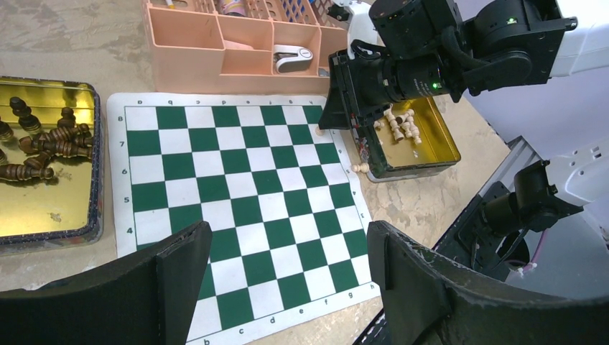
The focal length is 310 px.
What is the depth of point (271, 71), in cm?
46.7
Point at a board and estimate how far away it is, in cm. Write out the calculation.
Pixel: (222, 159)
Endpoints: (115, 223), (365, 204)
Apparent size = √((365 − 115)² + (223 − 204)²) = 251 px
Actual size ≈ 33.3 cm
Depth = focal length × actual size / apparent size = 310 × 33.3 / 251 = 41.1 cm
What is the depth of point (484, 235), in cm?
53.4
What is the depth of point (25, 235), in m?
0.264
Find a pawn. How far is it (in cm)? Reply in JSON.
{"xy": [30, 125], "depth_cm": 33.7}
